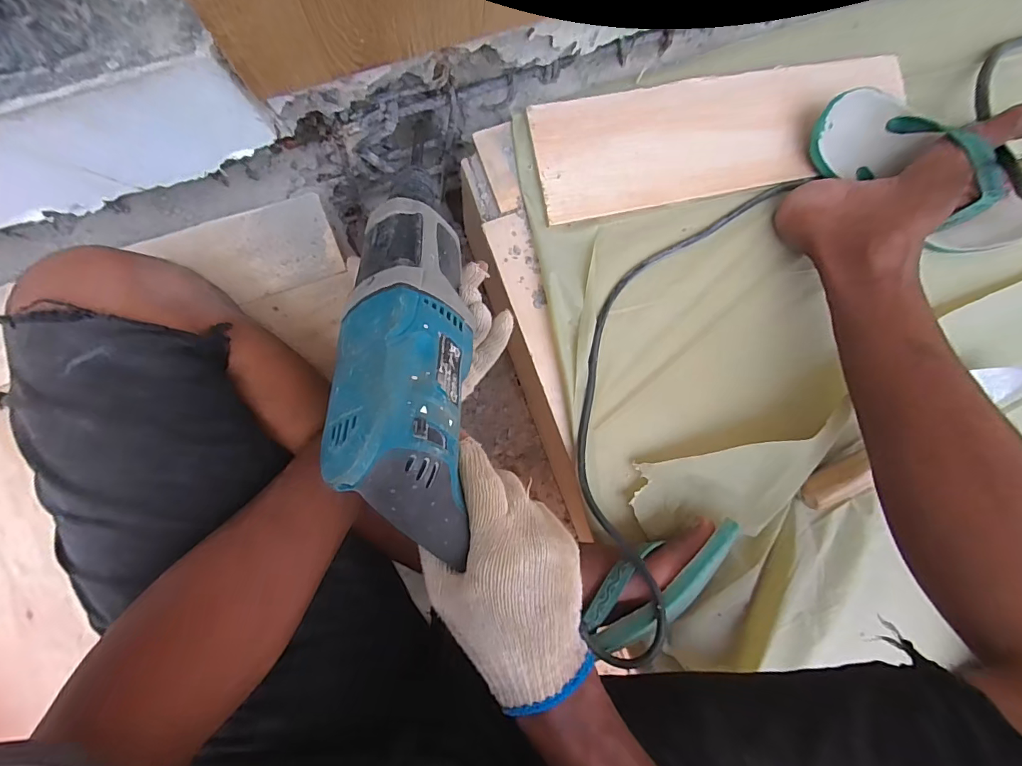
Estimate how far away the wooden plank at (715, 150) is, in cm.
47.7
